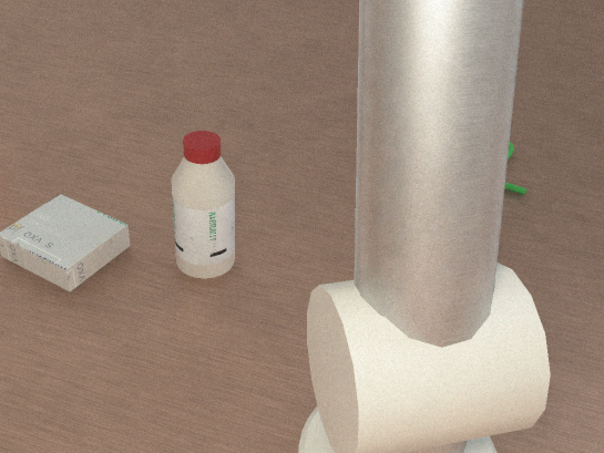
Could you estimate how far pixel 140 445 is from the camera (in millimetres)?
533

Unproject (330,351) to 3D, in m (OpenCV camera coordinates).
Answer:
(0.016, 0.069, 0.425)

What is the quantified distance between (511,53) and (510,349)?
0.504ft

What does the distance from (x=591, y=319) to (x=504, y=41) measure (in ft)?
1.264

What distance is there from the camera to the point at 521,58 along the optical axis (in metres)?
1.068

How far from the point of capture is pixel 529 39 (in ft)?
3.677

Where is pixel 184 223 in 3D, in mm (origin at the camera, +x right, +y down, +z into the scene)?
(-97, -3, 641)

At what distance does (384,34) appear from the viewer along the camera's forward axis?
0.346 meters

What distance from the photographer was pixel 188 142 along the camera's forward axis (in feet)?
2.016

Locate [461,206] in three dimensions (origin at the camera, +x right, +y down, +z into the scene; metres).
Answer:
(0.076, -0.009, 0.367)

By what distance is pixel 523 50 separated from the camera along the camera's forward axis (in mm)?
1089

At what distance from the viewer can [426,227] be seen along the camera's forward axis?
14.60 inches

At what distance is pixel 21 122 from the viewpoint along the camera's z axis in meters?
0.863

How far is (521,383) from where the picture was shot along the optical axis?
1.335 ft
